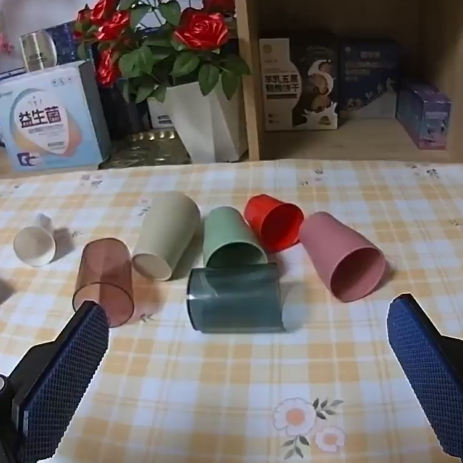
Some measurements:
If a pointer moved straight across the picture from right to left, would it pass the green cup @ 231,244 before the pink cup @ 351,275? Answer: No.
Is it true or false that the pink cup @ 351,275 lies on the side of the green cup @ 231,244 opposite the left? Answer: True.
